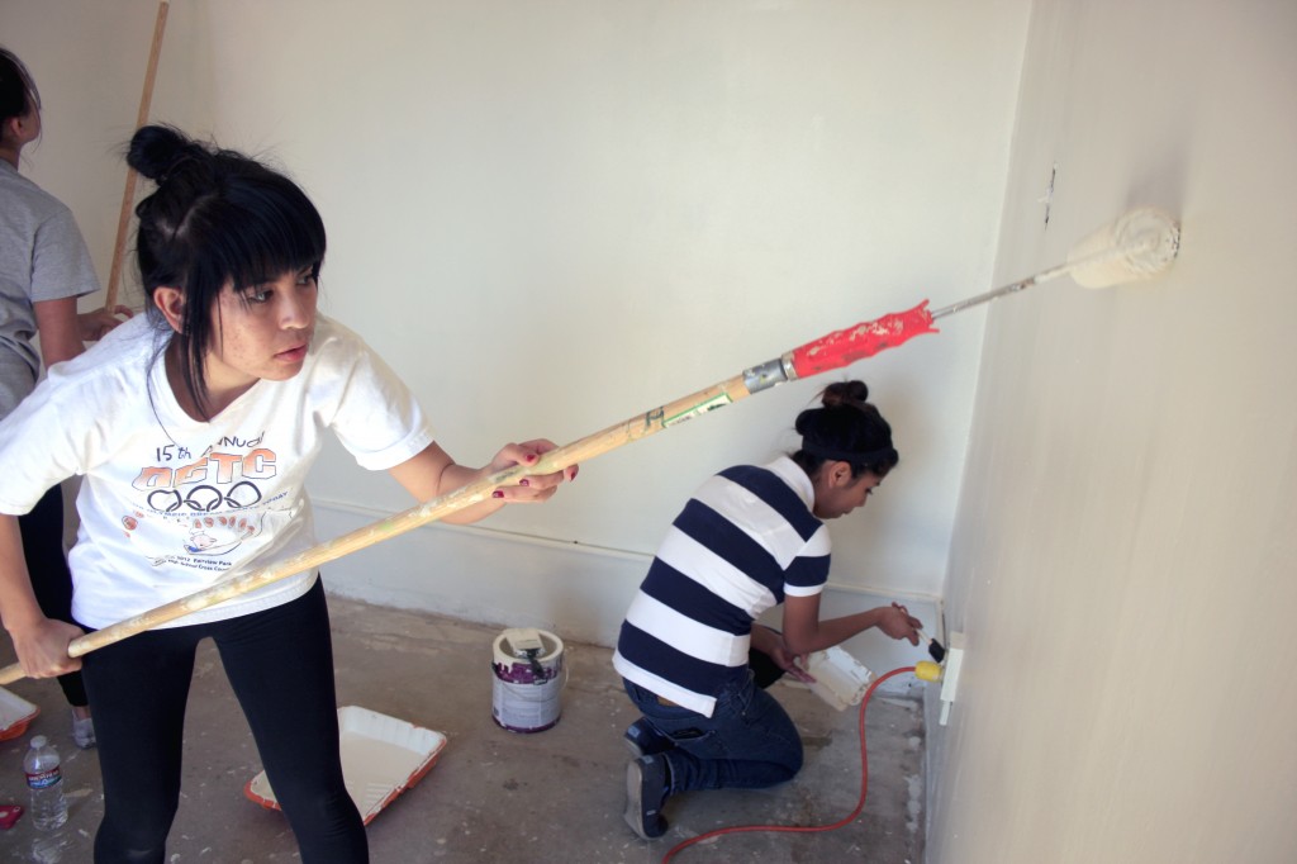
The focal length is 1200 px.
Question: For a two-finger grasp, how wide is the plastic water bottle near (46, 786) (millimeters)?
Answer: 61 millimeters, roughly.

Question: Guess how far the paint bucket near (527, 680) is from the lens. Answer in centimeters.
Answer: It's roughly 235.3 centimeters from the lens.

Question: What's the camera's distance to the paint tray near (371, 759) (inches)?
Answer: Approximately 88.9 inches.

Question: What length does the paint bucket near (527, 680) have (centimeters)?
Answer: Maybe 20.4 centimeters.

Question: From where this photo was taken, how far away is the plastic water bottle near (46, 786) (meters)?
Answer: Looks like 2.046 meters.

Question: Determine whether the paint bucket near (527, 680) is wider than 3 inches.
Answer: Yep

